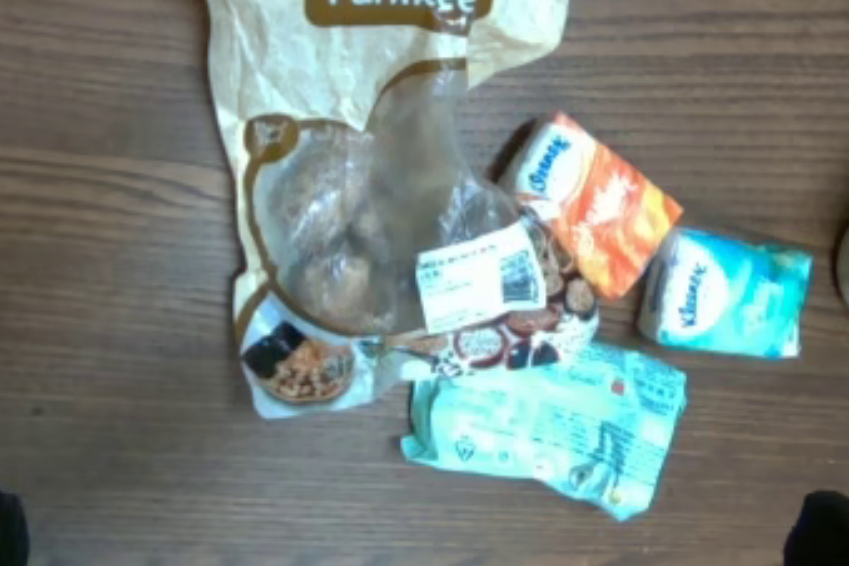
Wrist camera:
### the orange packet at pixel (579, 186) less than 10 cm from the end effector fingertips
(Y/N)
N

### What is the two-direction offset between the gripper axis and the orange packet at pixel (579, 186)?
right 7.8 cm, down 6.1 cm

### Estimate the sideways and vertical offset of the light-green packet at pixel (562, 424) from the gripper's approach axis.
right 7.1 cm, down 15.1 cm

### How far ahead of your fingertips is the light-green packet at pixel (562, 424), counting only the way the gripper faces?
20.5 cm

